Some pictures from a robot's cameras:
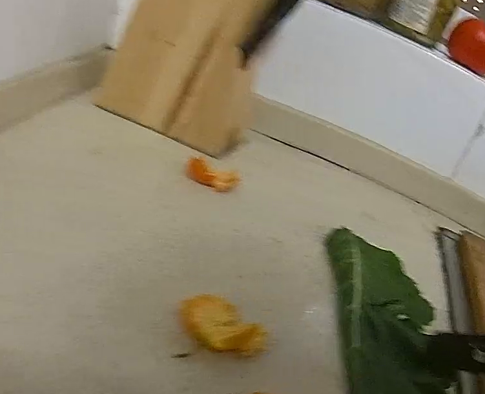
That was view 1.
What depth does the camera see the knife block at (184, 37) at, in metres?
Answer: 0.432 m
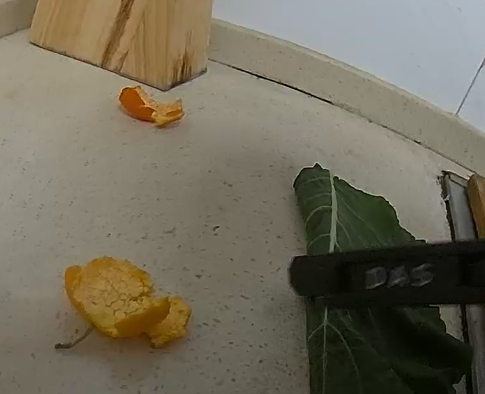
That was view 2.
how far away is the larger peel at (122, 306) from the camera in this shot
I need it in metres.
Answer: 0.176 m
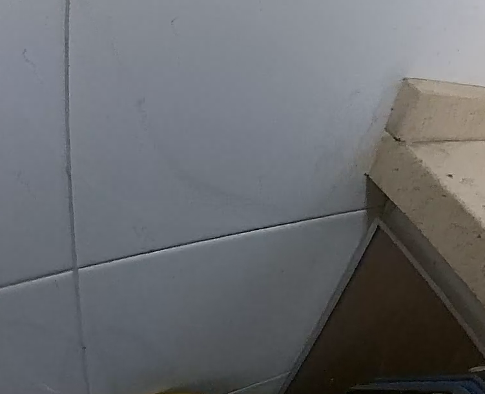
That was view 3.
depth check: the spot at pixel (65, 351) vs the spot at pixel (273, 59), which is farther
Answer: The spot at pixel (65, 351)
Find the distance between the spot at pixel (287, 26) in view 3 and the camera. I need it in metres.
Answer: 0.228 m
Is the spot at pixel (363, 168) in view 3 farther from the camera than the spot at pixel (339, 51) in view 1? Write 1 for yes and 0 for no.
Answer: 0
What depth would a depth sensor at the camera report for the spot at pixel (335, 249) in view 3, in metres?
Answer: 0.377 m
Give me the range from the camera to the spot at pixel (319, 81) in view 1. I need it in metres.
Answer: 0.533 m
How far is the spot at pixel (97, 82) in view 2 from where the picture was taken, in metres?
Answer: 0.363 m
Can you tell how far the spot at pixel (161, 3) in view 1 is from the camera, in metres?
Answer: 0.426 m
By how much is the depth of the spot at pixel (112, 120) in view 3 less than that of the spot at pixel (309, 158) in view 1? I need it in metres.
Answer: 0.321 m
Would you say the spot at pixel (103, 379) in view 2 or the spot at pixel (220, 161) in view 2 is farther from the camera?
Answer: The spot at pixel (220, 161) in view 2
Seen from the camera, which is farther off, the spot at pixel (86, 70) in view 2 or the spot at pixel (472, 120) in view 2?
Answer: The spot at pixel (472, 120) in view 2
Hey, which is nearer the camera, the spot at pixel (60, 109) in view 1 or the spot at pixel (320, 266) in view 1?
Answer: The spot at pixel (320, 266) in view 1
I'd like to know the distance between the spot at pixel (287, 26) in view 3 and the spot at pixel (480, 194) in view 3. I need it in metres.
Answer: 0.155 m
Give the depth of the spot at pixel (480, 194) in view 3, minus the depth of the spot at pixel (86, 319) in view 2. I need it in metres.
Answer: 0.107 m
